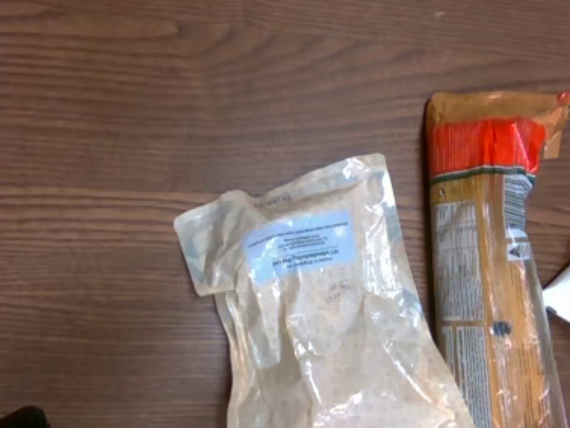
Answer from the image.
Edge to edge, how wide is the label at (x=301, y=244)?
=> Looks like 3.3 cm.
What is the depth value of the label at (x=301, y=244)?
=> That's 30.6 cm.
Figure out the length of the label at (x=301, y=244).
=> Best guess, 7.0 cm.
